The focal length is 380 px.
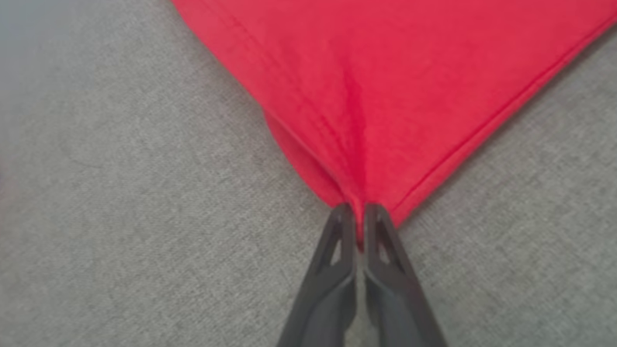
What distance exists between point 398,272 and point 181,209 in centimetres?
9.4

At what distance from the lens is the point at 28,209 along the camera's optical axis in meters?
0.174

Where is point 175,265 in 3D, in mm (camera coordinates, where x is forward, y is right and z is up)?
(136, -44, -31)

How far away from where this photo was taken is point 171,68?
187mm

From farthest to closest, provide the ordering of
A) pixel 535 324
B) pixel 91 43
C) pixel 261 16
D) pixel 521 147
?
pixel 91 43
pixel 261 16
pixel 521 147
pixel 535 324

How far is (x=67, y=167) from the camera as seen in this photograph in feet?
0.585

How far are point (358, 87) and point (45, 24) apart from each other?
235mm

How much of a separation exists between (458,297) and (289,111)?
0.083m

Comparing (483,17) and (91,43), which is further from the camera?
(91,43)

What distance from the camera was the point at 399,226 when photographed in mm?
117

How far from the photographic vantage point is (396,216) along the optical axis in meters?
0.111

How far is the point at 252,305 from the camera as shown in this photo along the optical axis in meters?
0.121

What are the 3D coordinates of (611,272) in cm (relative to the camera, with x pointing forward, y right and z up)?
(9.3, 8.3, -2.7)

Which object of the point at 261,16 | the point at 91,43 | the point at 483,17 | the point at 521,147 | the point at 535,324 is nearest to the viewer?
the point at 535,324

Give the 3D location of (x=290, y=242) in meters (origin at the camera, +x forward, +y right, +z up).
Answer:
(0.126, -0.006, -0.022)

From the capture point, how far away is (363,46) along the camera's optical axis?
14.8cm

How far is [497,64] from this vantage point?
12.8cm

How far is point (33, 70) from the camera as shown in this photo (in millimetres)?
237

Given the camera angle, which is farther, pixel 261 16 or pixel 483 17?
pixel 261 16

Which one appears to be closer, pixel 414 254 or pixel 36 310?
pixel 414 254

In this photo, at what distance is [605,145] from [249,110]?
0.127 m

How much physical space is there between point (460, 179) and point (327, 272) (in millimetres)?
61

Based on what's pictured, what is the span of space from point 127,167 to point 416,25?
0.420 ft
